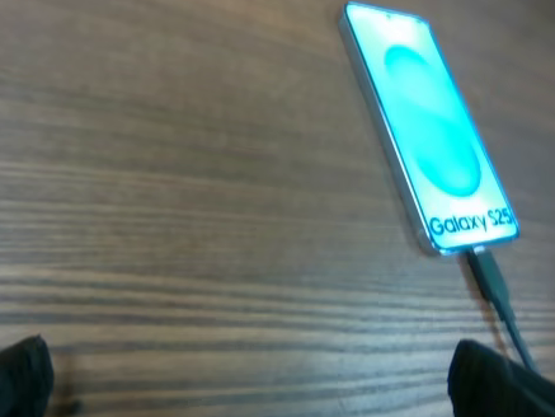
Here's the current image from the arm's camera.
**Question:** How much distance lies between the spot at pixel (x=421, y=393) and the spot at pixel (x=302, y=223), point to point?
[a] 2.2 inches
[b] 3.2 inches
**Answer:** b

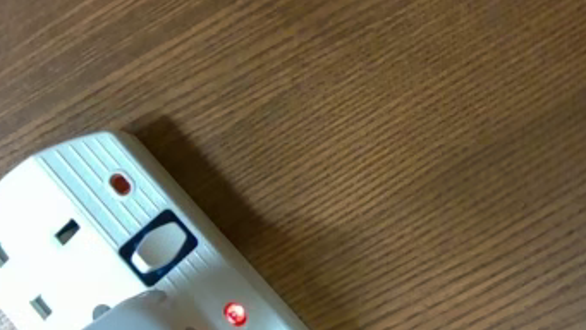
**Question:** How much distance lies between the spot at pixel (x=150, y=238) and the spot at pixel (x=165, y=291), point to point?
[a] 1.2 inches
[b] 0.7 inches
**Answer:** b

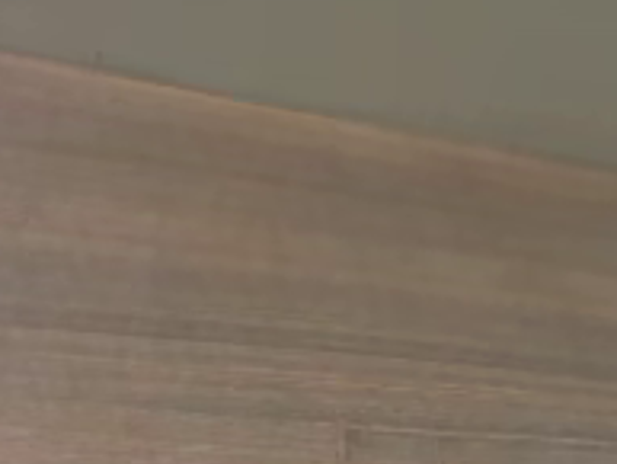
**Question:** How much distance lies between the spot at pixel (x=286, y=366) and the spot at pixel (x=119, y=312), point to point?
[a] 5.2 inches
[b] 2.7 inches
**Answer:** b

